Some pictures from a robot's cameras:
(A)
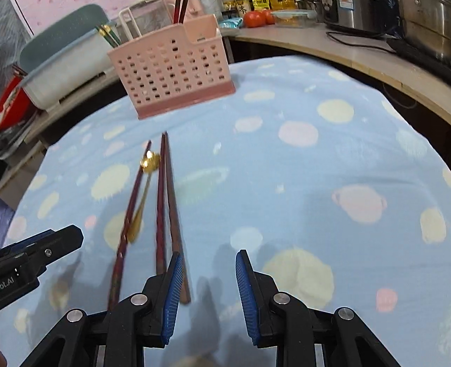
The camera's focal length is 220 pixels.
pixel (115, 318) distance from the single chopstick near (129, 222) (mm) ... 152
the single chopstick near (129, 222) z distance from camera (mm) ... 198
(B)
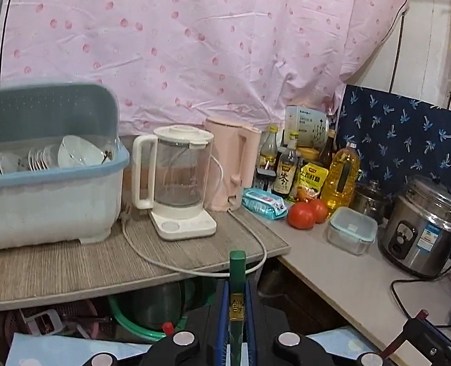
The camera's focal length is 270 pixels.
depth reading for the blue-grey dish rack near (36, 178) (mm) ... 361
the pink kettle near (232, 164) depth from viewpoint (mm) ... 686
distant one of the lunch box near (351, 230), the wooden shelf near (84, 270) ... lunch box
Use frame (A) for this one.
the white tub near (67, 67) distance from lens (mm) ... 499
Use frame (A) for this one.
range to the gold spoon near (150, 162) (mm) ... 245
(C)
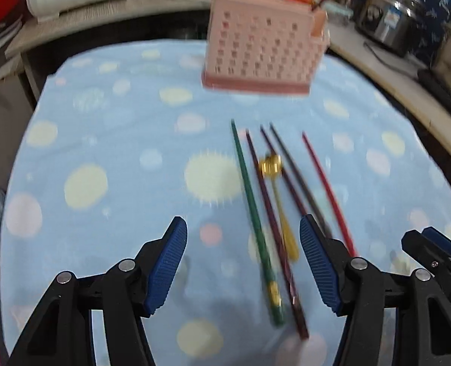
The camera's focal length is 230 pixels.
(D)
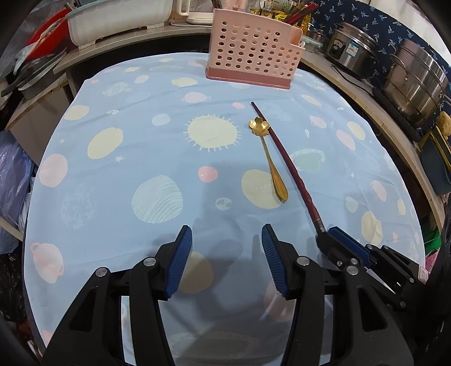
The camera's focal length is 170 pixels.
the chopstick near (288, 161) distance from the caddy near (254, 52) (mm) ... 216
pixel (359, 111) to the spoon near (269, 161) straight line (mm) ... 451
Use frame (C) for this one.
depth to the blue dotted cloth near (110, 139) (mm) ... 247
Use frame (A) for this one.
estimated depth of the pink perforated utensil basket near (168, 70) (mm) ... 308
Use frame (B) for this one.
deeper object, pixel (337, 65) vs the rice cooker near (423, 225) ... pixel (337, 65)
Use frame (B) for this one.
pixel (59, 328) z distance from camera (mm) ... 554
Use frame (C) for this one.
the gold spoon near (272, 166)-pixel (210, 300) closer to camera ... pixel (210, 300)
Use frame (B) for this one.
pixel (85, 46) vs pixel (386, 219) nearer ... pixel (85, 46)
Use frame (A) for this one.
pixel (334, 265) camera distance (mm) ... 131
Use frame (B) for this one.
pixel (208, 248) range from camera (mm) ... 558
